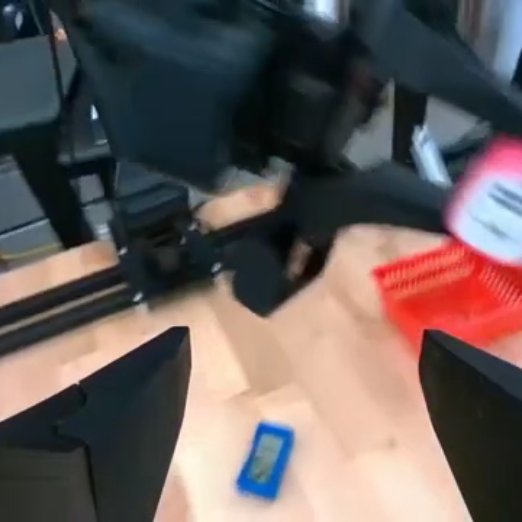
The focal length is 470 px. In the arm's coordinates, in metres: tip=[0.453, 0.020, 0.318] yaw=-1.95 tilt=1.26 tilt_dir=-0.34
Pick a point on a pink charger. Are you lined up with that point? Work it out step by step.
Pink charger: pixel (508, 216)
Spot straight below the gripper: below the picture
Offset right in the picture: about 0.064 m
Offset up in the picture: about 0.042 m
Picture right, in the arm's axes = (cos(yaw), sin(yaw)) = (cos(-1.95), sin(-1.95)) = (-0.370, -0.929)
Picture up, in the arm's axes = (-sin(yaw), cos(yaw)) = (0.929, -0.370)
Move = offset right * picture right + offset up * picture up = 0.064 * (-0.370, -0.929) + 0.042 * (0.929, -0.370) = (0.015, -0.075) m
Goal = tip + move = (0.453, 0.020) + (0.015, -0.075) = (0.468, -0.055) m
Length of the move = sqrt(0.015^2 + (-0.075)^2) = 0.076 m
Lined up (within 0.02 m)? 0.076 >= 0.02, so no
